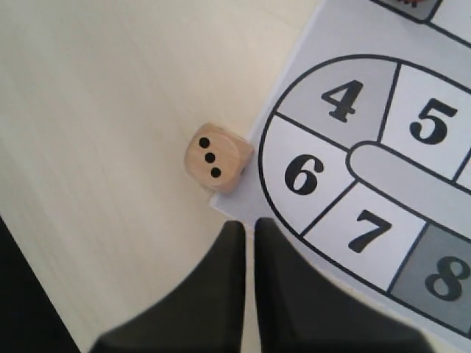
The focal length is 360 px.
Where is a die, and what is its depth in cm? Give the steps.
Pixel: (218, 154)
Opposite edges: (203, 184), (230, 131)
Span in pixels = √((230 - 203)² + (184 - 131)²) = 59 px
Real span ≈ 3.1 cm
Depth = focal length × real span / span in pixels = 360 × 3.1 / 59 = 18.9 cm
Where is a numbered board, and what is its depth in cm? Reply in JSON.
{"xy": [360, 169], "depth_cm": 20.2}
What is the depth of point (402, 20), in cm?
19.6
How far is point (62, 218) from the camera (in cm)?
22.9
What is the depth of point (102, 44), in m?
0.22
